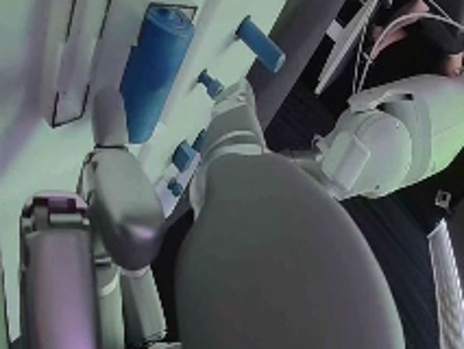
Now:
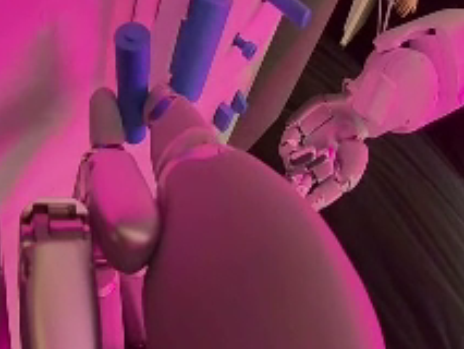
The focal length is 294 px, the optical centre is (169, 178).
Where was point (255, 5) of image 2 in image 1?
[226, 42]
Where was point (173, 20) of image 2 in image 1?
[121, 44]
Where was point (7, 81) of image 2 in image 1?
out of view
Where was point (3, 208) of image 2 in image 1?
out of view
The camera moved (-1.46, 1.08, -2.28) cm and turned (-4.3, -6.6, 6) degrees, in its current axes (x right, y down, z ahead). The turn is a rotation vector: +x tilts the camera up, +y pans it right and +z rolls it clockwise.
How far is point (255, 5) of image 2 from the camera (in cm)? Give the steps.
In image 1: (226, 42)
Lens distortion: too large to triangulate
Estimated depth ≈ 23.8 cm
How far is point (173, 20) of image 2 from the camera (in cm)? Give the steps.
In image 1: (121, 44)
Lens distortion: too large to triangulate
Estimated depth ≈ 14.9 cm
